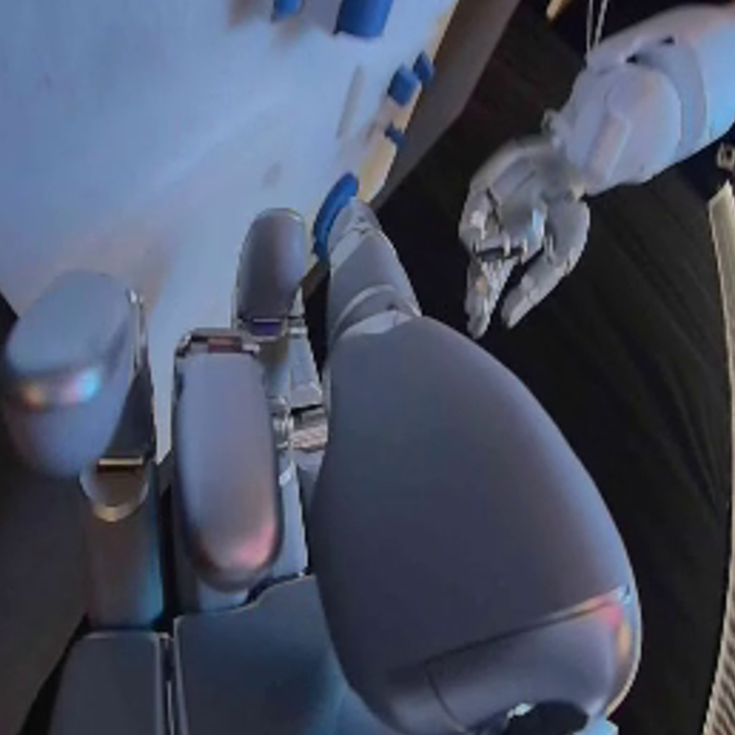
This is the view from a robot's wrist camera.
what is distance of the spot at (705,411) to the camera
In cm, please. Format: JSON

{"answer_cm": 139.8}

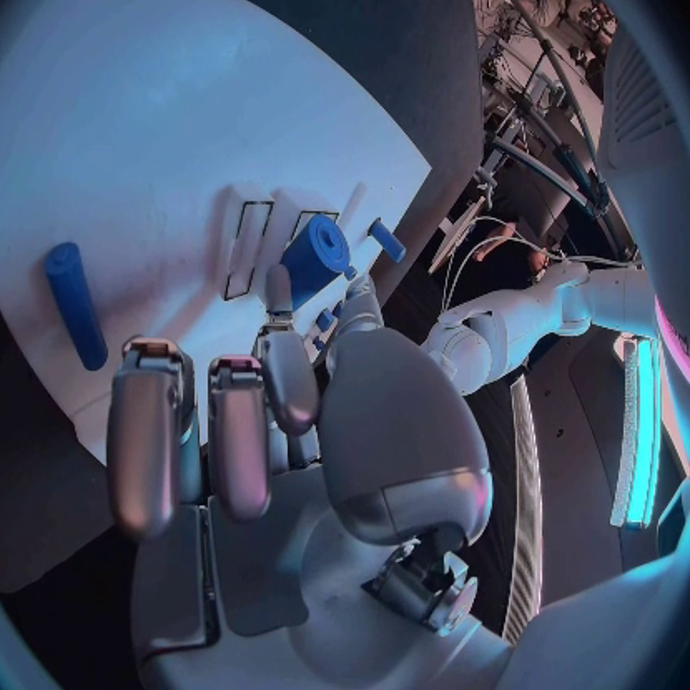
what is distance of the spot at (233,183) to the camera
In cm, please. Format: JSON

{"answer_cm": 8.8}

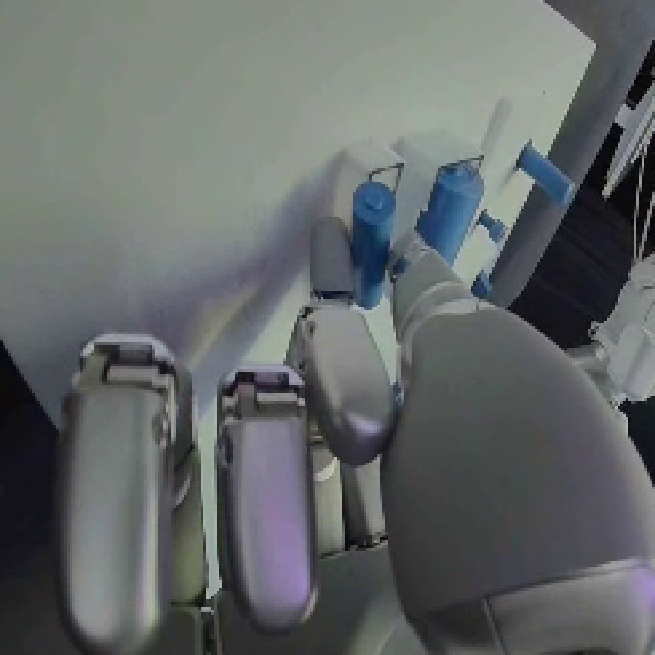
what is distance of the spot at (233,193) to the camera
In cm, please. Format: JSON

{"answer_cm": 10.2}

